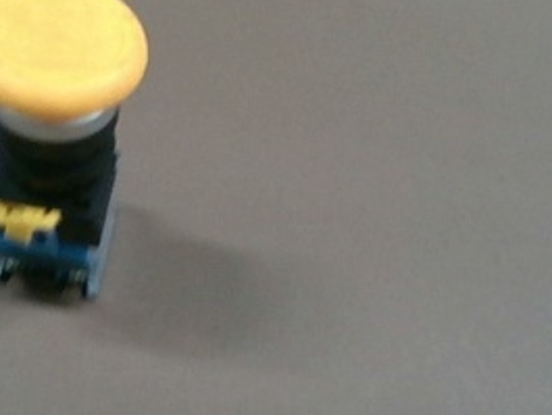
Q1. 100 mm — is pixel x=188, y=267 closer than that to the camera?
1) No
2) Yes
A1. 1

Q2. Can you tell how far pixel x=417, y=186 is from the camera?
1) 472 mm
2) 139 mm
3) 256 mm
4) 75 mm
A2. 3

Q3. Is it pixel x=500, y=328 or pixel x=53, y=255 that's closer to the camera?
1) pixel x=500, y=328
2) pixel x=53, y=255
A3. 2

Q4. Compare pixel x=457, y=215 with pixel x=332, y=397: which one is closer to the camera?
1) pixel x=332, y=397
2) pixel x=457, y=215
A4. 1

Q5. For this image, determine the depth of pixel x=119, y=194.
1) 232 mm
2) 107 mm
A5. 1

Q6. What is the distance between pixel x=332, y=397 and pixel x=500, y=328, measured point to point?
1) 36 mm
2) 56 mm
3) 87 mm
4) 23 mm
A6. 2

Q7. Distance from pixel x=119, y=194 to pixel x=53, y=255?
1) 93 mm
2) 173 mm
3) 50 mm
4) 323 mm
A7. 3

